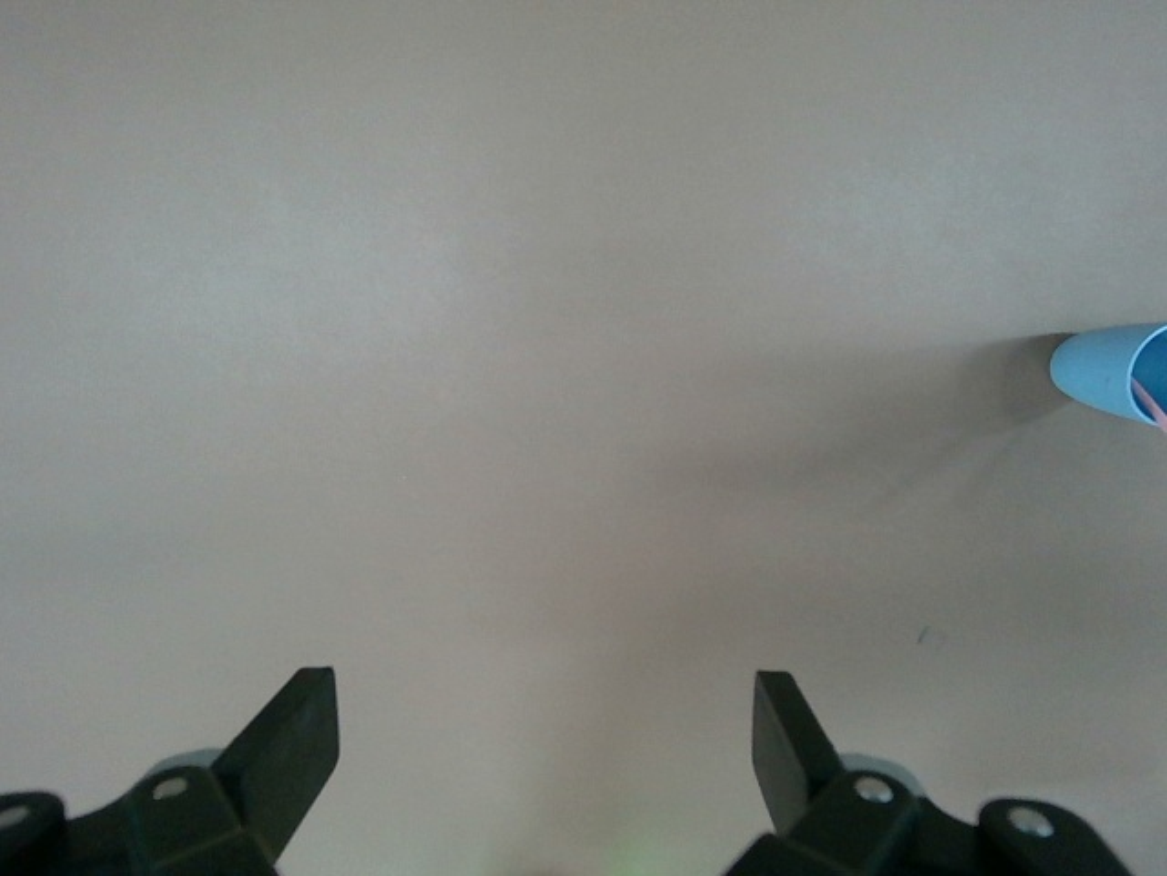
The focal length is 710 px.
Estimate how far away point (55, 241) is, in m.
0.569
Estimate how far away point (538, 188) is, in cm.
57.4
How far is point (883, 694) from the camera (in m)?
0.669
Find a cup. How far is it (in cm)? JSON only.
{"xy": [1096, 365], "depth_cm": 55.0}
